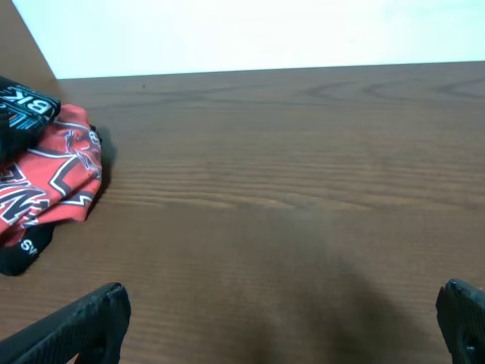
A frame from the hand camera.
Operator: Looking at the gripper, is the cloth at (40, 192) off to its left or its right?
Robot: I'm going with left.
Operator: What is the projected distance from the fingertips to the cloth at (40, 192) along the approach direction?
Robot: Close to 21.3 centimeters.
